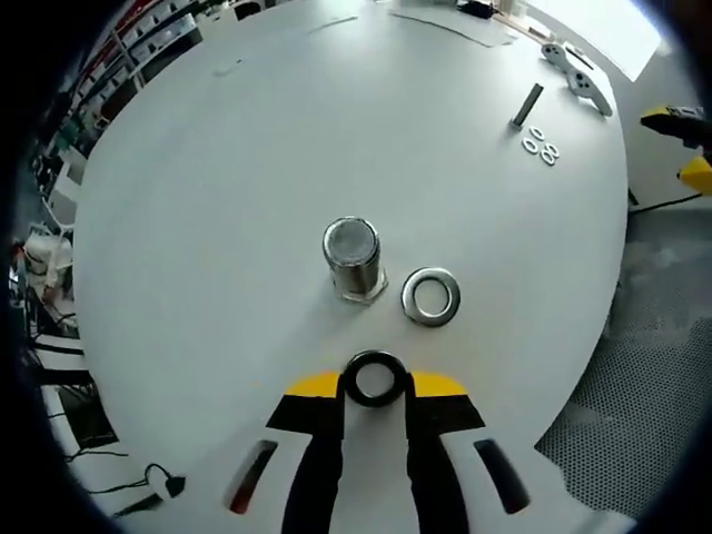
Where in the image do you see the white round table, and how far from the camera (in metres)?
[223,167], 0.165 metres

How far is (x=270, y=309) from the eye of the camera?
0.14 meters

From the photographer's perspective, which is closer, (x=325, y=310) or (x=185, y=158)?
(x=325, y=310)

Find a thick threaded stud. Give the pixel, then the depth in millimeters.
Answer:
[354,258], 75 millimeters

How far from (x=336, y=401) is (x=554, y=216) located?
0.684 feet

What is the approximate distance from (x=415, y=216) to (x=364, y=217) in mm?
34

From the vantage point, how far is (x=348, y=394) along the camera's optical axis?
0.409 ft

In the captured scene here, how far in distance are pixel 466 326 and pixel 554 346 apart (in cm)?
8.1

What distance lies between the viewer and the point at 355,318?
0.14 m

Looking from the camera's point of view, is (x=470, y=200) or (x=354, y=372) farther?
(x=470, y=200)

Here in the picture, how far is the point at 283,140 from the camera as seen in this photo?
16.8cm

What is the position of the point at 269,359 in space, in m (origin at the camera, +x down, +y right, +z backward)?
(0.056, -0.064, -0.130)

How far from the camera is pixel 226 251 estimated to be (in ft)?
0.48

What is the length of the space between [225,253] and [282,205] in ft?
0.18

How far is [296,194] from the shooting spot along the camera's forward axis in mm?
156

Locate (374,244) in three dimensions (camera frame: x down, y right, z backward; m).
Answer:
(-0.008, 0.001, -0.076)

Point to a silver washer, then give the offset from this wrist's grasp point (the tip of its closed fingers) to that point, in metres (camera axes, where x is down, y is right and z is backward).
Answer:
[431,297], offset (-0.034, 0.038, -0.014)

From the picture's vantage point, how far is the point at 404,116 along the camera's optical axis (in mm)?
174

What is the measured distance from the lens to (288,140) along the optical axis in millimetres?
168

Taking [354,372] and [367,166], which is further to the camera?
[367,166]

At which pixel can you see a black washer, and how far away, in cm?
(374,378), 12.8 cm
